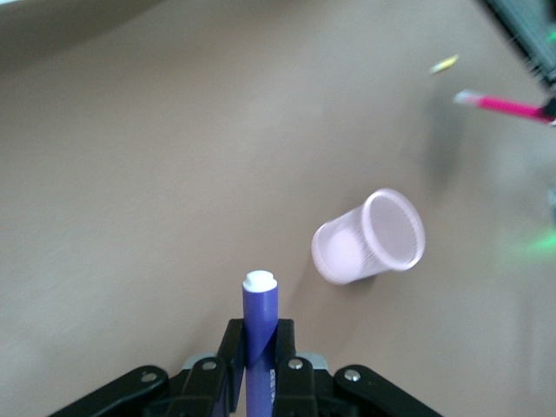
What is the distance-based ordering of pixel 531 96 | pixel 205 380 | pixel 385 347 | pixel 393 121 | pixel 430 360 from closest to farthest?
pixel 205 380 → pixel 385 347 → pixel 430 360 → pixel 393 121 → pixel 531 96

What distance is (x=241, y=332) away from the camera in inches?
5.83

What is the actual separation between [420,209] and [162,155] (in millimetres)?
428

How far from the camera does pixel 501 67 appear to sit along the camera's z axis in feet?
3.648

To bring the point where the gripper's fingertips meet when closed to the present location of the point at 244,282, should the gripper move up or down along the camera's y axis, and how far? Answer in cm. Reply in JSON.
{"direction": "up", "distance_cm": 3.0}

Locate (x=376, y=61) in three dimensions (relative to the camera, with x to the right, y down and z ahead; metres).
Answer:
(0.196, -0.308, 0.682)

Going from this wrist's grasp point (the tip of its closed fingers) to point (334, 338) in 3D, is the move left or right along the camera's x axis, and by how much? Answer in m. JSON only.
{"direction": "right", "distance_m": 0.074}

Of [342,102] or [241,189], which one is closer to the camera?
[241,189]

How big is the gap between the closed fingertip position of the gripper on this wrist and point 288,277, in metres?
0.228

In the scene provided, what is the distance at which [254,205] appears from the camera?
0.402 m

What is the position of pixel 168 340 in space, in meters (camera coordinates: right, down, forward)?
(-0.101, 0.115, 0.302)

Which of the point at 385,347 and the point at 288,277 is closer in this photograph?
the point at 288,277

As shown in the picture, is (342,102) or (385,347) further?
(342,102)

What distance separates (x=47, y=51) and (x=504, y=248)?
2.632ft

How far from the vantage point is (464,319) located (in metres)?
0.527

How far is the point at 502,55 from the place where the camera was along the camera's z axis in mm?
1162

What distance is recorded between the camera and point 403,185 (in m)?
0.572

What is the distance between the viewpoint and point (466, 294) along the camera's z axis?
0.554 meters

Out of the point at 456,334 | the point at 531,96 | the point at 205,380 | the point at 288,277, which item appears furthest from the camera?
the point at 531,96

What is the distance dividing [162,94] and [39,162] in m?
0.154

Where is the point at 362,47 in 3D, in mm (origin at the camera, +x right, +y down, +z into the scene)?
(165, -332, 673)

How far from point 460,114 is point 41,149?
836mm

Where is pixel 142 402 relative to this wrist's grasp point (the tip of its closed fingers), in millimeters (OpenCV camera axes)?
(-32, -4, -62)

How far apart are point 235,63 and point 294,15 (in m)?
0.204

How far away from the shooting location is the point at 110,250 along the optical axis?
0.304 metres

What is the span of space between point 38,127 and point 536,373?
798 mm

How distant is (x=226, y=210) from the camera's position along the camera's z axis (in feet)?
1.248
